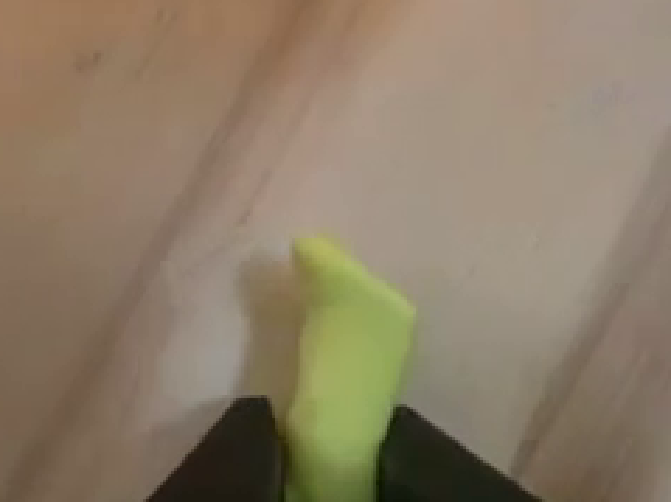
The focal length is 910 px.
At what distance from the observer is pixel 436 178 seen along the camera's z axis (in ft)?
0.399

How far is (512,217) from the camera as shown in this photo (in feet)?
0.410

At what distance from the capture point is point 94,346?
10.3 centimetres

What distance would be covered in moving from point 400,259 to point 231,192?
24 mm

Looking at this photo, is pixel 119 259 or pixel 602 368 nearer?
pixel 119 259

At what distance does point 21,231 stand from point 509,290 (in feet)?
0.207

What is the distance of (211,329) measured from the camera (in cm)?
10.8

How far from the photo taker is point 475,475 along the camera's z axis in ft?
0.282

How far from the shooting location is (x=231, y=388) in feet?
0.354

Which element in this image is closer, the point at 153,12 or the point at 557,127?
the point at 153,12

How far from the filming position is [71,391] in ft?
0.332

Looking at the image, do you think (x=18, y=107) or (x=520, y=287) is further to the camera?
(x=520, y=287)

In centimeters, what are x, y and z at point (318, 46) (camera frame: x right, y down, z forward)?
(-0.3, -2.6, 11.8)

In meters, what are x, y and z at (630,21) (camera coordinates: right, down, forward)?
(0.042, -0.033, 0.136)

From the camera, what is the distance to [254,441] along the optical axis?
3.64 inches

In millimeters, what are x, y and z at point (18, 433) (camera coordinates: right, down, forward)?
(-36, 21, 99)

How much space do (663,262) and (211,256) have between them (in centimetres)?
6.5

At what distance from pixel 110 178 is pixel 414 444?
0.152ft

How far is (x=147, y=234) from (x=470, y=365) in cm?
4.5

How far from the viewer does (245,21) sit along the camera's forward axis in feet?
0.373

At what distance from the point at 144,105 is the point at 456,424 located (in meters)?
0.056
